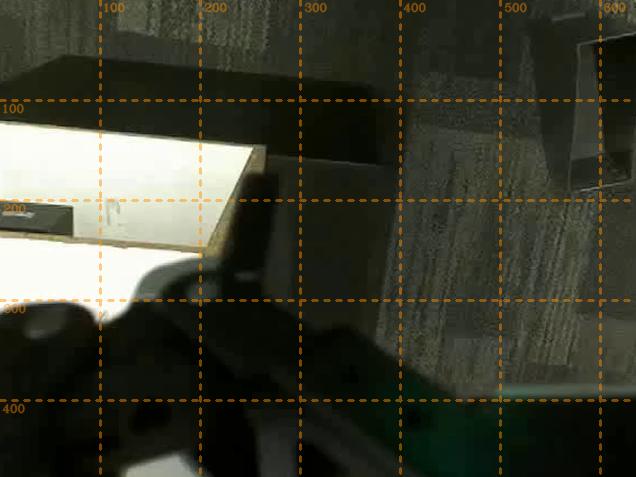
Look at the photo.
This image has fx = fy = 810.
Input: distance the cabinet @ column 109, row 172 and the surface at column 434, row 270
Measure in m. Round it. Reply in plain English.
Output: The segment joining the cabinet @ column 109, row 172 and the surface at column 434, row 270 has a length of 0.6m.
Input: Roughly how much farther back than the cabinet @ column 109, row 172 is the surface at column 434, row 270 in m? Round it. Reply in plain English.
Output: Along the optical axis, the surface at column 434, row 270 is offset behind the cabinet @ column 109, row 172 by 0.5m.
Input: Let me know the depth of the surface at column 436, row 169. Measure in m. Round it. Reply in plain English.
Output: Relative to the camera, the surface at column 436, row 169 sits at a depth of 1.2m.
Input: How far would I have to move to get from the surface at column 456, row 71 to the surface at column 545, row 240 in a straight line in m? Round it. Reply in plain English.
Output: Going straight from the surface at column 456, row 71 to the surface at column 545, row 240 covers 0.3m.
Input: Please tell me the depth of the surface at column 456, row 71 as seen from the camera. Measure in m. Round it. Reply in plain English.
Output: The distance from the camera to the surface at column 456, row 71 is 1.2m.
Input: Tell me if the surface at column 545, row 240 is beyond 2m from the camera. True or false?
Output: False
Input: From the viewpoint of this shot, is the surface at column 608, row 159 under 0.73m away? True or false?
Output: False
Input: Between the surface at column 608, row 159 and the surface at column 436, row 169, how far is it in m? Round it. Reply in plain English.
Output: As the crow flies, the surface at column 436, row 169 to the surface at column 608, row 159 is 0.3m.
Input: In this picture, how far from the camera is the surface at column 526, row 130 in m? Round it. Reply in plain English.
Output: In this image, the depth of the surface at column 526, row 130 is roughly 1.2m.
